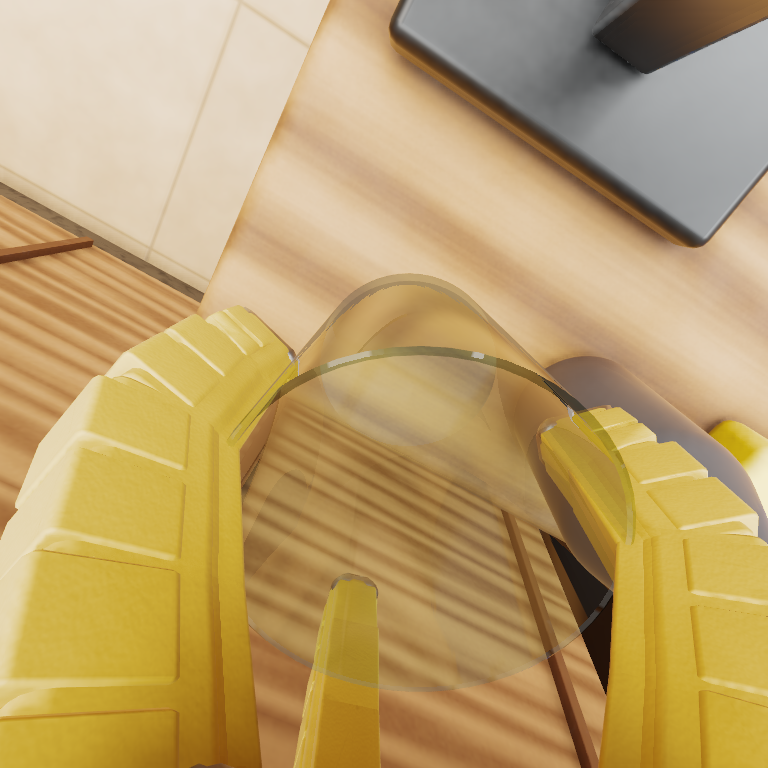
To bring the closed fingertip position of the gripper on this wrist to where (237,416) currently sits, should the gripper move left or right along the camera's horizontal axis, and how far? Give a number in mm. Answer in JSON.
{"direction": "left", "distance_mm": 29}

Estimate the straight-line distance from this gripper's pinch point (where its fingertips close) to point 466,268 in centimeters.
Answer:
12.8

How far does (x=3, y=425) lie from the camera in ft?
1.596

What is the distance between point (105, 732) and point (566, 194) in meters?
0.233

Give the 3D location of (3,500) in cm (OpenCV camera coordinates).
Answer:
(-34.8, 10.6, 42.2)

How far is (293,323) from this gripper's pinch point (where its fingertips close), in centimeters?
12.9

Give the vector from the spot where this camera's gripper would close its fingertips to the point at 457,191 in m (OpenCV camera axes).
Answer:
(0.031, -0.113, 0.078)

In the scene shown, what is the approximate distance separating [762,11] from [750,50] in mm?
77

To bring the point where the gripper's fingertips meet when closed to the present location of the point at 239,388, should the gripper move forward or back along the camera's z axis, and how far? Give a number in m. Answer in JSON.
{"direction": "back", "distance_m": 0.047}

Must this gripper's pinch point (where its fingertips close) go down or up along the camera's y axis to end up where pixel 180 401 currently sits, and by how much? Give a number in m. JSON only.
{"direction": "up", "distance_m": 0.023}

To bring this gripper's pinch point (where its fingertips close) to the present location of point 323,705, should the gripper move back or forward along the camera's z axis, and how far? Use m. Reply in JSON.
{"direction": "back", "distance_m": 0.030}

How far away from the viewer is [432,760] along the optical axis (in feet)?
1.416

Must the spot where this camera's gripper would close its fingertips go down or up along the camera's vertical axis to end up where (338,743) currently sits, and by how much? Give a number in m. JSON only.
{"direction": "down", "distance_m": 0.049}

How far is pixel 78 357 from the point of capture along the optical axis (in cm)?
63.7

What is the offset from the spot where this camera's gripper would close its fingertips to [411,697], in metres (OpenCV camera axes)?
(0.025, 0.297, 0.341)

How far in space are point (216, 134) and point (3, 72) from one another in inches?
16.36

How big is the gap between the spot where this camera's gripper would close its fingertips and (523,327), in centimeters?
13.4

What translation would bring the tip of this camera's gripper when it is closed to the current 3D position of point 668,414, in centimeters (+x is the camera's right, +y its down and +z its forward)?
(10.5, -1.4, 4.2)

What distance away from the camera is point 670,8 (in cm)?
13.1

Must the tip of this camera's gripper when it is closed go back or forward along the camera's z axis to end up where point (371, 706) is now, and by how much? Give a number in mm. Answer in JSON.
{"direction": "back", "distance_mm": 27}
